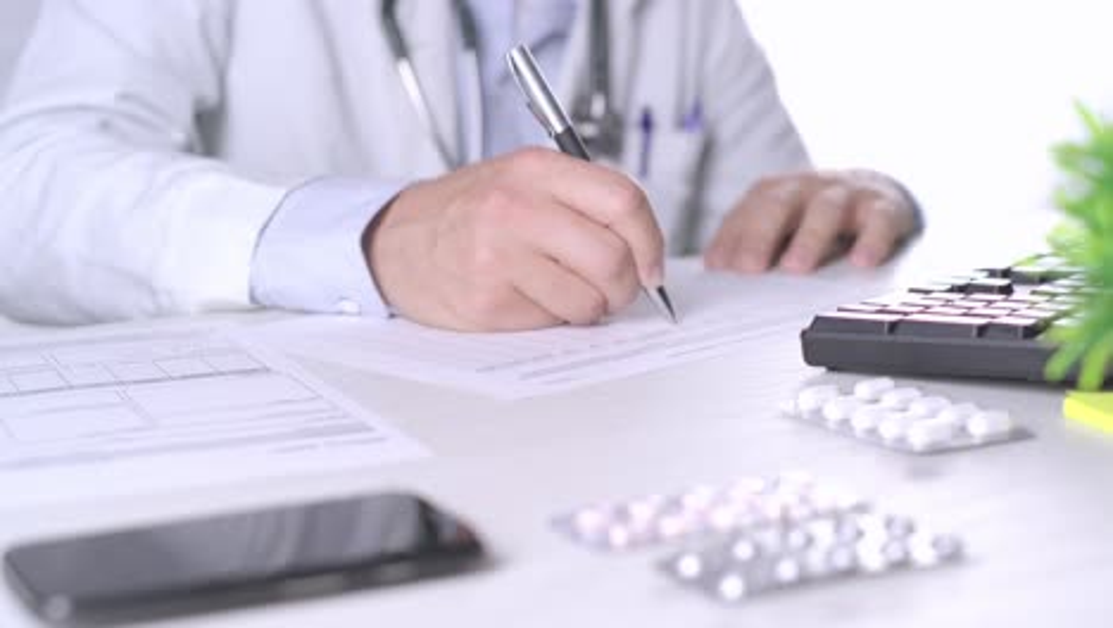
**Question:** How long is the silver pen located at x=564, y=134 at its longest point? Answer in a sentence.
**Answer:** Judging from the image, the silver pen located at x=564, y=134 is about 145 mm long.

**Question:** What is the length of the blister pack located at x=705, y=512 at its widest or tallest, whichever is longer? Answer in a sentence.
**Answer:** The maximum extent of the blister pack located at x=705, y=512 is roughly 94 mm.

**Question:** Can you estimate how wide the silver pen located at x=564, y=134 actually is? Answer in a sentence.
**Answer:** A gripper closing on the silver pen located at x=564, y=134 needs an opening of about 10 mm.

